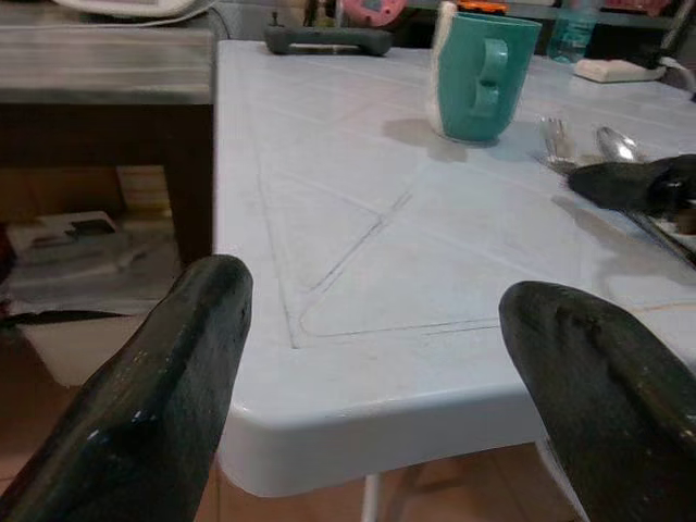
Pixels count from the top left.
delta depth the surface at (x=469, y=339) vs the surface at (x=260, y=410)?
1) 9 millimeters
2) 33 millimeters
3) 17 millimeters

2)

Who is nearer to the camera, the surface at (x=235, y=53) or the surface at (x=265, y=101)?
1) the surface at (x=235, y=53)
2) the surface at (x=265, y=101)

2)

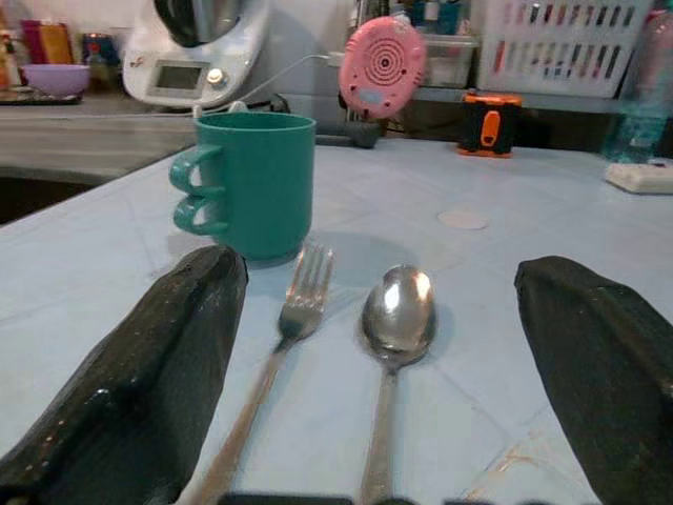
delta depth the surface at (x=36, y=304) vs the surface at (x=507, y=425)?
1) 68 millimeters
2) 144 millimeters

1)

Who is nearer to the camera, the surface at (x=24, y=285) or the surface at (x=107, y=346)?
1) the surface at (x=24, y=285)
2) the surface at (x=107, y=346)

2)

